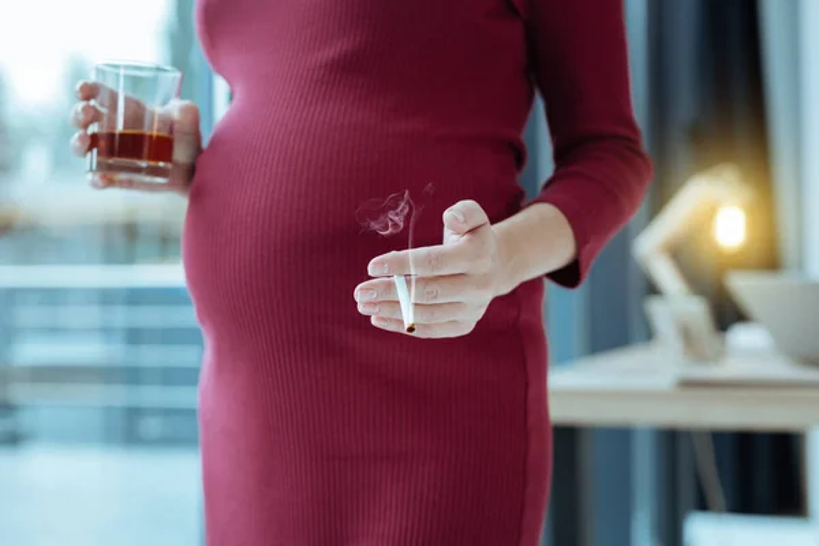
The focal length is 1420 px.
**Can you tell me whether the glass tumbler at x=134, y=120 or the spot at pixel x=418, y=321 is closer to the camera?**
spot at pixel x=418, y=321

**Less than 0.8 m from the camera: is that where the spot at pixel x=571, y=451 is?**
nope

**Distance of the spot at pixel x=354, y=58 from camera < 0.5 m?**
nope

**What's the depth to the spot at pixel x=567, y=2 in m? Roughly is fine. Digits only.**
1.3

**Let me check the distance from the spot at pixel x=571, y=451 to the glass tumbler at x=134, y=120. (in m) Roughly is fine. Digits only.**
0.9

